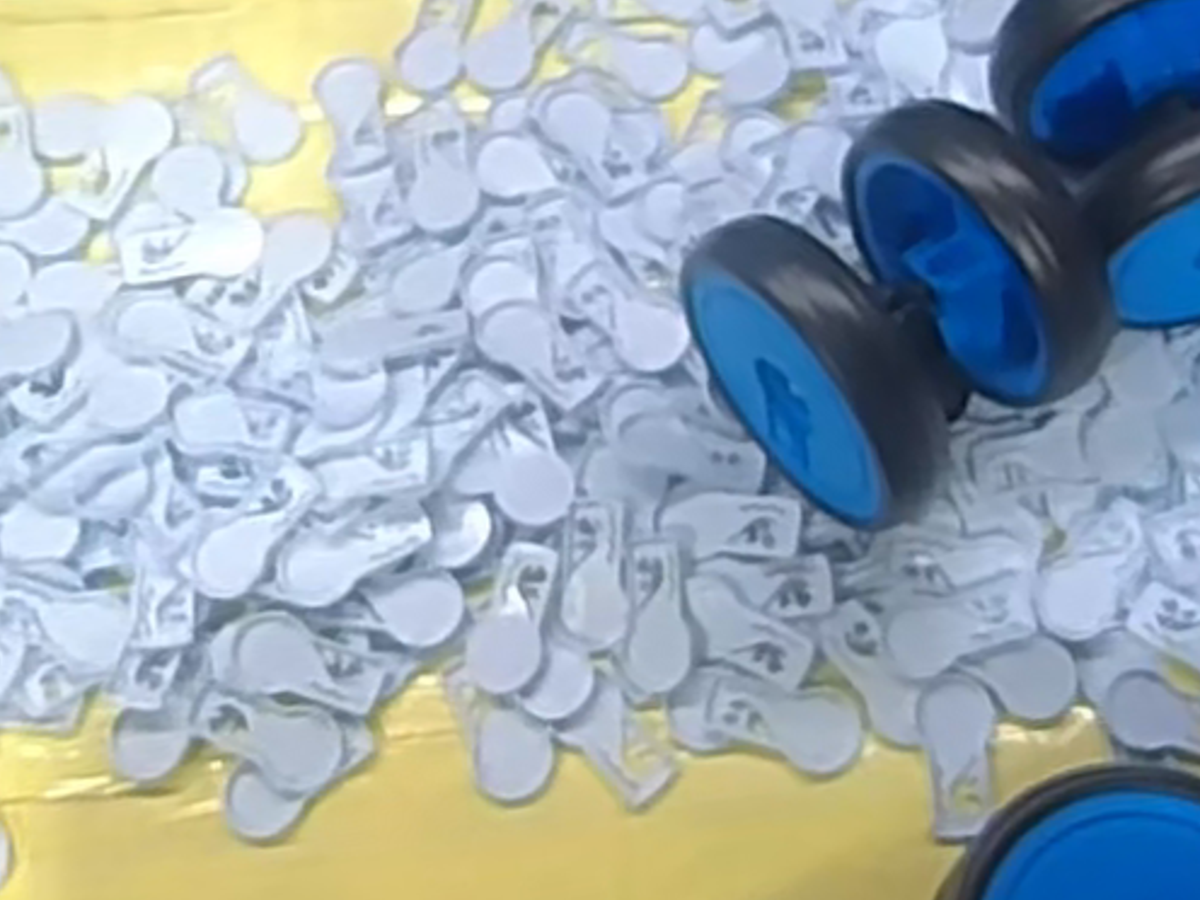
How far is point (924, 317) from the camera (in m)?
0.610
